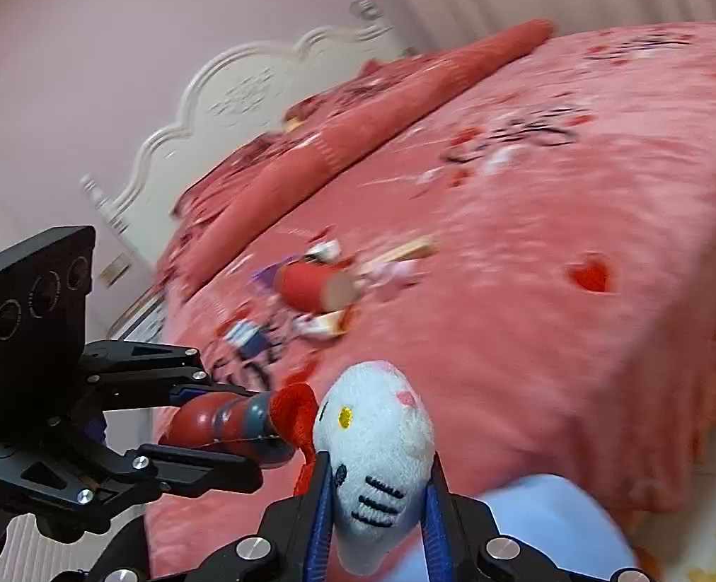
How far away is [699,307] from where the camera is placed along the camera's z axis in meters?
0.340

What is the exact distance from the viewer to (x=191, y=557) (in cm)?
31.1

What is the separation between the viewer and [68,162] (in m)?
1.819

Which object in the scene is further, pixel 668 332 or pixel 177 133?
pixel 177 133

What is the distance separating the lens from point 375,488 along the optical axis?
0.094 metres

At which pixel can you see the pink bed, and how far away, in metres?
[620,246], 0.347 metres

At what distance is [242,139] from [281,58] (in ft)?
1.678

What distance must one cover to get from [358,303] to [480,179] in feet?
0.909

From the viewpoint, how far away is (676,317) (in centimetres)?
32.1

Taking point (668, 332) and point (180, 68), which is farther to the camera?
point (180, 68)

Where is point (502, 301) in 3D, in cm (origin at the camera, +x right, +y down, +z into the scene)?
(12.6, 0.7, 36.8)

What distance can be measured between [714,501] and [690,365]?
0.346 meters

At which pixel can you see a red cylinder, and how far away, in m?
(316,288), 0.481 m

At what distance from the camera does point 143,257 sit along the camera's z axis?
6.907 ft

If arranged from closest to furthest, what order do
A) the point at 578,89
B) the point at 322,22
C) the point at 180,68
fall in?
1. the point at 578,89
2. the point at 180,68
3. the point at 322,22

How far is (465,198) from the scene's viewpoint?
582mm

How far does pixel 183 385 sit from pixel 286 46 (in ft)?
7.869

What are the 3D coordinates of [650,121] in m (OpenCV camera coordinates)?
(0.399, -0.254, 0.478)

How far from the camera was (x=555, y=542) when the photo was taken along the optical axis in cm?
20.1
